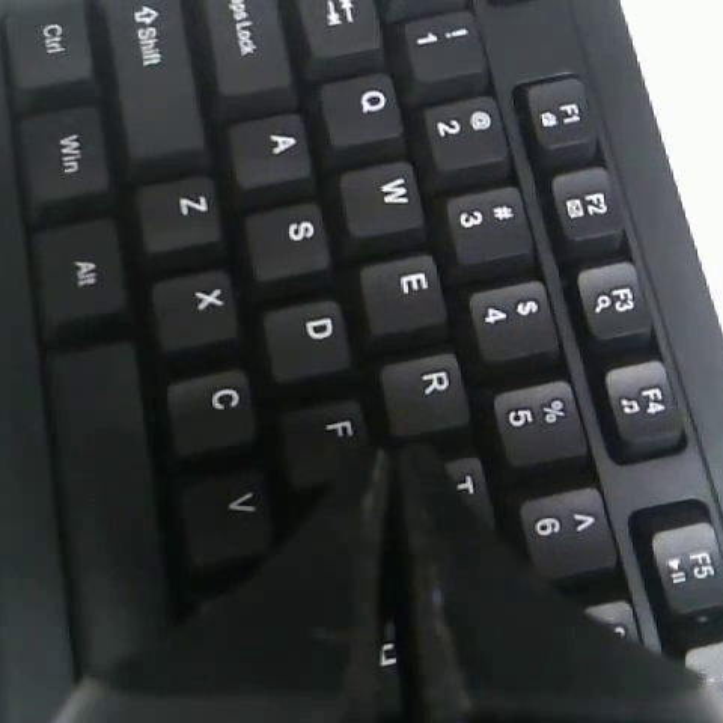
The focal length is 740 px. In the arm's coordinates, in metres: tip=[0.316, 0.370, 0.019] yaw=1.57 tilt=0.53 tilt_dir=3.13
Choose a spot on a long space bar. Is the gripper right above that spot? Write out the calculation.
Long space bar: at (104, 470)
Going straight down, the gripper lands at: (390, 534)
Offset right in the picture: about -0.050 m
Offset up in the picture: about 0.010 m
Picture right, in the arm's axes = (cos(yaw), sin(yaw)) = (cos(1.57), sin(1.57)) = (0.001, 1.000)
Picture up, in the arm's axes = (-sin(yaw), cos(yaw)) = (-1.000, 0.001)
Move = offset right * picture right + offset up * picture up = -0.050 * (0.001, 1.000) + 0.010 * (-1.000, 0.001) = (-0.010, -0.050) m
Goal = tip + move = (0.316, 0.370) + (-0.010, -0.050) = (0.306, 0.320) m
Length of the move = sqrt((-0.010)^2 + (-0.050)^2) = 0.051 m
Lined up (within 0.02 m)? 0.051 >= 0.02, so no
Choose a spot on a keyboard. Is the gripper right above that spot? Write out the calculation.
Keyboard: at (268, 240)
Going straight down, the gripper lands at: (390, 534)
Offset right in the picture: about -0.023 m
Offset up in the picture: about 0.053 m
Picture right, in the arm's axes = (cos(yaw), sin(yaw)) = (cos(1.57), sin(1.57)) = (0.001, 1.000)
Picture up, in the arm's axes = (-sin(yaw), cos(yaw)) = (-1.000, 0.001)
Move = offset right * picture right + offset up * picture up = -0.023 * (0.001, 1.000) + 0.053 * (-1.000, 0.001) = (-0.053, -0.023) m
Goal = tip + move = (0.316, 0.370) + (-0.053, -0.023) = (0.263, 0.347) m
Length of the move = sqrt((-0.053)^2 + (-0.023)^2) = 0.058 m
Lined up (within 0.02 m)? 0.058 >= 0.02, so no
